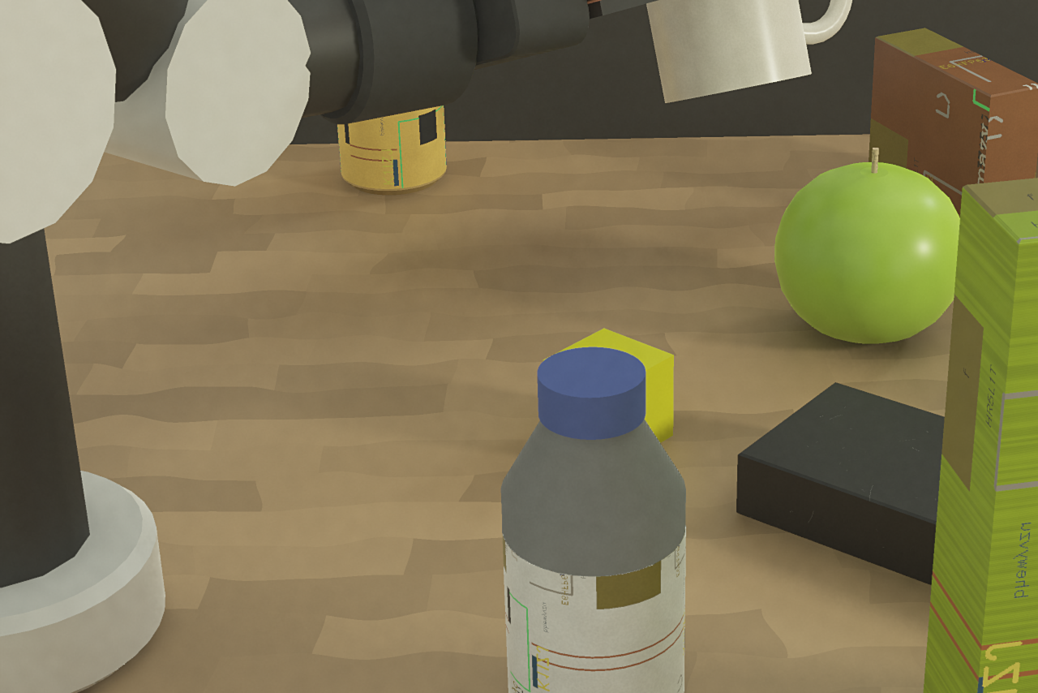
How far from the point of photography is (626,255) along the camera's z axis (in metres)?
0.913

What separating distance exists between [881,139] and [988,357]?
1.558 ft

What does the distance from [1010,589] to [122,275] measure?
504 mm

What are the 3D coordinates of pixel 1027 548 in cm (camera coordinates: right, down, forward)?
(13.2, 5.2, 51.9)

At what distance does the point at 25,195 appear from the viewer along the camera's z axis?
1.854ft

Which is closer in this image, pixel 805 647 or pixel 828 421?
pixel 805 647

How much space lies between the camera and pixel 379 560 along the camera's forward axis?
693 mm

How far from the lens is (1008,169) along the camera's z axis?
896mm

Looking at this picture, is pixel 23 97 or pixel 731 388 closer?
pixel 23 97

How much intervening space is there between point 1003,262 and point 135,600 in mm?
300

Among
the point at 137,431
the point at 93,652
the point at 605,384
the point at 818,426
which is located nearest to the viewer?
the point at 605,384

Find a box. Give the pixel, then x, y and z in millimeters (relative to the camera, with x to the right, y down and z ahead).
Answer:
(951, 113), at (196, -106, 905)

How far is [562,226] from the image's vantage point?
944 mm

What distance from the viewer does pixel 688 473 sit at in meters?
0.739

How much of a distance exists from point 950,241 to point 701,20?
0.538 ft

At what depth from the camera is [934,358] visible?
0.815m

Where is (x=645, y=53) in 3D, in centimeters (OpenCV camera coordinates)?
(8.2, -19.0, 128.9)

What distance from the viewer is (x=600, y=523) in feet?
1.784
